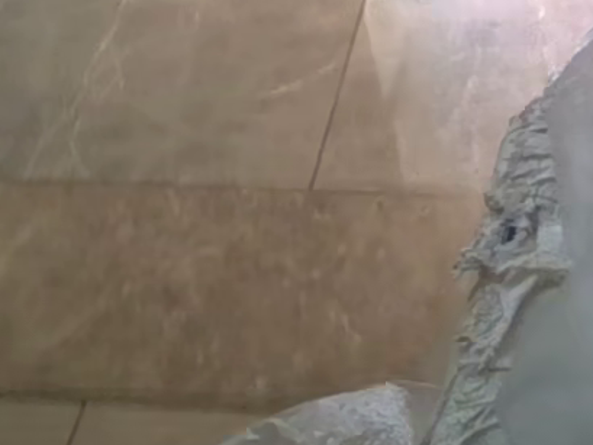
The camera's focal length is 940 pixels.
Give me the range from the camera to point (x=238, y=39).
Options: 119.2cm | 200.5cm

119.2cm

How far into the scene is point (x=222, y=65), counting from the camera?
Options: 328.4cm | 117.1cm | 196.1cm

117.1cm

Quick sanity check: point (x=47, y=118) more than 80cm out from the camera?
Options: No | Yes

Yes

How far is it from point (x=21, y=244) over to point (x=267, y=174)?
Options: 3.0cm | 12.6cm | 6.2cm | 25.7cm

25.7cm

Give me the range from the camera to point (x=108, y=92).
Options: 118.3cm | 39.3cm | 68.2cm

118.3cm

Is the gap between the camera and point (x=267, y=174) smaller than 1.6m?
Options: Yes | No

Yes

